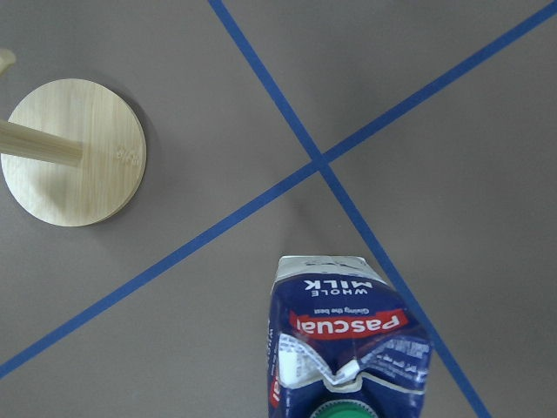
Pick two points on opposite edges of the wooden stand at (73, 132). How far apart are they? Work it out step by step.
Actual size ≈ 12.5 cm
Opposite edges: (73, 79), (73, 225)
Apparent size = 225 - 79 = 146 px
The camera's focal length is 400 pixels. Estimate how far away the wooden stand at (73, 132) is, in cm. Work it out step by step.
Distance from the camera = focal length × actual size / apparent size = 400 × 12.5 / 146 = 34.2 cm
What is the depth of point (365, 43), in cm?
34.8
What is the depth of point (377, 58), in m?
0.348
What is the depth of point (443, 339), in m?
0.349
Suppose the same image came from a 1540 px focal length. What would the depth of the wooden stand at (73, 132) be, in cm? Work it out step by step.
Distance from the camera = focal length × actual size / apparent size = 1540 × 12.5 / 146 = 131.8 cm
